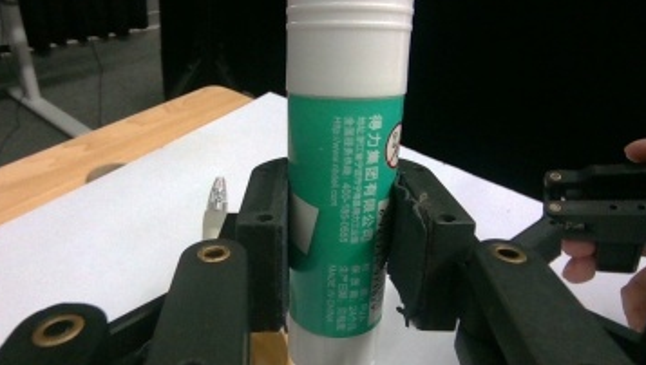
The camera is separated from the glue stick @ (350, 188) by 8.8 centimetres.
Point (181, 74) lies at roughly 140.6 centimetres from the camera.
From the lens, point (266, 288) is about 7.8 centimetres away.
